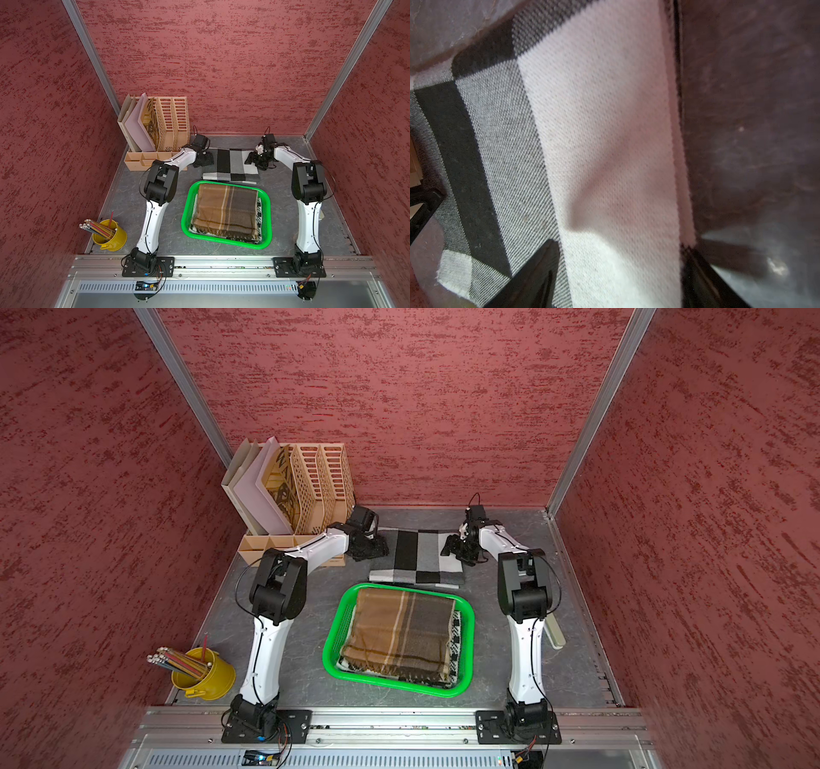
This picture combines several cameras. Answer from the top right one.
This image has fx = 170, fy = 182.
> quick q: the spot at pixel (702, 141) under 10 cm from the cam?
yes
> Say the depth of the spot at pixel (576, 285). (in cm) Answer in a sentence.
The distance from the camera to the spot at pixel (576, 285) is 11.7 cm.
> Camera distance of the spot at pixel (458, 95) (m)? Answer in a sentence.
The depth of the spot at pixel (458, 95) is 0.131 m.
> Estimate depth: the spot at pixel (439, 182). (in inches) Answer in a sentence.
The spot at pixel (439, 182) sits 7.6 in from the camera.
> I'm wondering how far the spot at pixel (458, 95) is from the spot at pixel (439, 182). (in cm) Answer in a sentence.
The spot at pixel (439, 182) and the spot at pixel (458, 95) are 12.4 cm apart.
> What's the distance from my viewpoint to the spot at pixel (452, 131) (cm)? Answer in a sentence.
The z-distance from the camera to the spot at pixel (452, 131) is 15.3 cm.
